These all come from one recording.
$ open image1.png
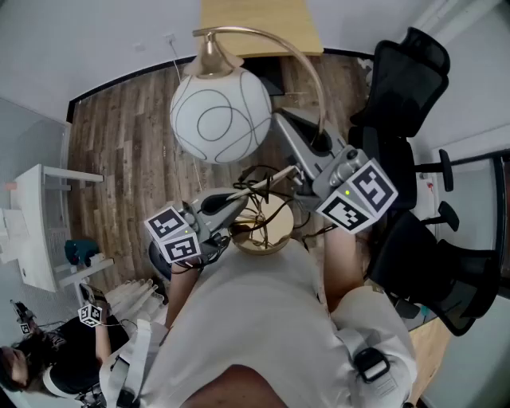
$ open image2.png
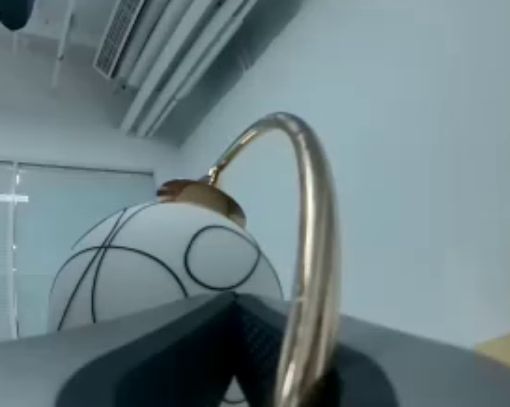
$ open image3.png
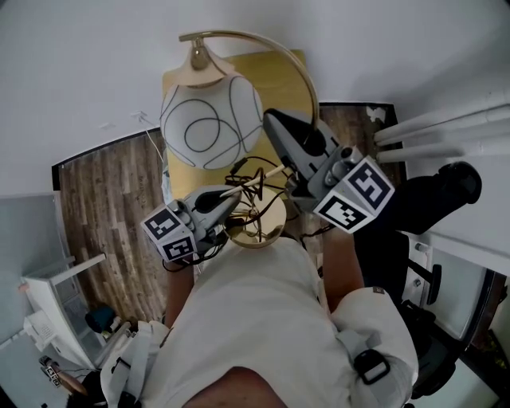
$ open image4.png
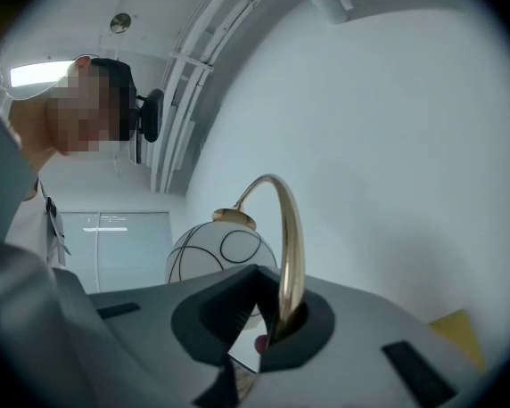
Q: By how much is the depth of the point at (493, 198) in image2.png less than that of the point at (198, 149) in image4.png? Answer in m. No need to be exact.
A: 0.9
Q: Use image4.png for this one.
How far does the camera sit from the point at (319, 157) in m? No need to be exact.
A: 0.5
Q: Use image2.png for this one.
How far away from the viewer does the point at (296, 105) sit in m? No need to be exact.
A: 1.6
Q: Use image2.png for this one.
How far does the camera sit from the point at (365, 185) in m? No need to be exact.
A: 1.3
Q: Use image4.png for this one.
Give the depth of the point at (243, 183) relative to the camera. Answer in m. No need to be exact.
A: 0.9
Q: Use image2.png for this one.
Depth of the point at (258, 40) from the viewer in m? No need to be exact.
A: 1.9
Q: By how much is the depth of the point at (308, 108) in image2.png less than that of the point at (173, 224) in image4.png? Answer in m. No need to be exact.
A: 0.5
